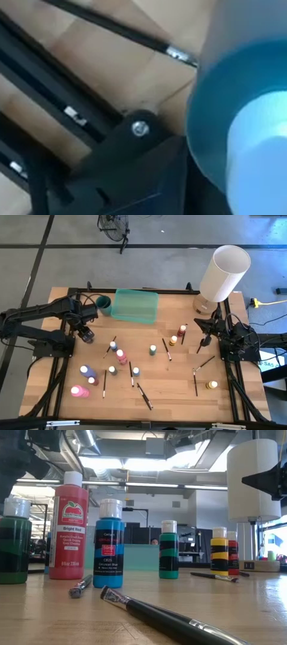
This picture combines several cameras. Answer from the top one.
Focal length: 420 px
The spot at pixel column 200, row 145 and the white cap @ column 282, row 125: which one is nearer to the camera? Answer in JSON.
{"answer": "white cap @ column 282, row 125"}

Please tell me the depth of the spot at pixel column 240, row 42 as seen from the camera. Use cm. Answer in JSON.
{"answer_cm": 10.8}

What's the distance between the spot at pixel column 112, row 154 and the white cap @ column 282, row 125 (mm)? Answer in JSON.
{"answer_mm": 176}

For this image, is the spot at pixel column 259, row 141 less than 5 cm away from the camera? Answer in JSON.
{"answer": false}

